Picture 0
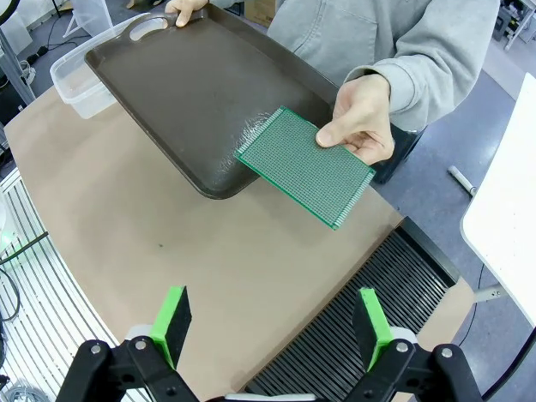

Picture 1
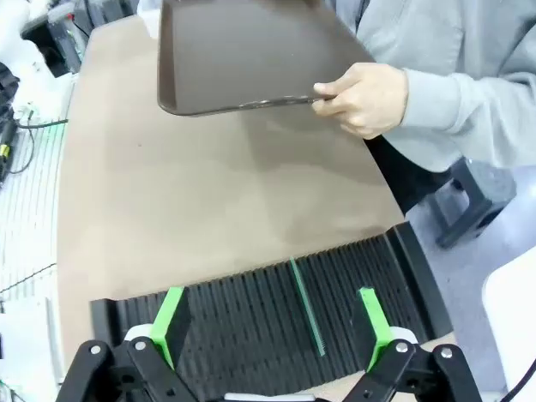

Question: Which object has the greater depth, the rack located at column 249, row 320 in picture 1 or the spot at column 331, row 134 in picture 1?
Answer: the spot at column 331, row 134 in picture 1

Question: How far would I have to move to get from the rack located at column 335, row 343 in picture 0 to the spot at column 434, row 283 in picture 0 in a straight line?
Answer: 9.6 inches

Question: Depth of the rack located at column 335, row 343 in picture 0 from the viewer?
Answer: 19.8 inches

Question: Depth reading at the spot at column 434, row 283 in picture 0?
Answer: 21.9 inches

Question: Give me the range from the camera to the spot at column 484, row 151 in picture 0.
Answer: 73.3 inches

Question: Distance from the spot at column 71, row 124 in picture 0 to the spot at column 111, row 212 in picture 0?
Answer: 11.4 inches

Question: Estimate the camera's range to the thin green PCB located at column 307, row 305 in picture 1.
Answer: 15.4 inches

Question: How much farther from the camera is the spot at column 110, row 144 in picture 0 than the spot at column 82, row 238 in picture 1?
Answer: 7.0 inches

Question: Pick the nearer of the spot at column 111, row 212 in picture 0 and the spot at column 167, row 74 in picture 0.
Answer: the spot at column 167, row 74 in picture 0

